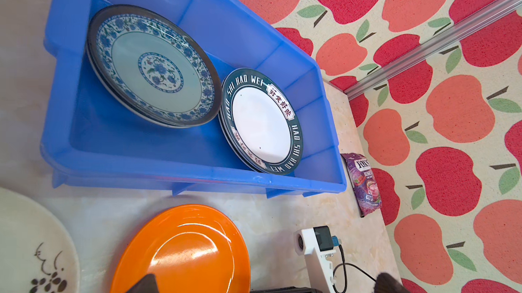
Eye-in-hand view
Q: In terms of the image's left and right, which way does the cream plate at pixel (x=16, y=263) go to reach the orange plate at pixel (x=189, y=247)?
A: right
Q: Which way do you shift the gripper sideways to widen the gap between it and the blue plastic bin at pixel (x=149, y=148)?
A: right
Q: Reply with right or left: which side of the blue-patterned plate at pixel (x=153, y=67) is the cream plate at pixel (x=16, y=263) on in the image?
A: left
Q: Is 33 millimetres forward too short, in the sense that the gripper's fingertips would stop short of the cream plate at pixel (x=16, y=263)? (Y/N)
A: Y
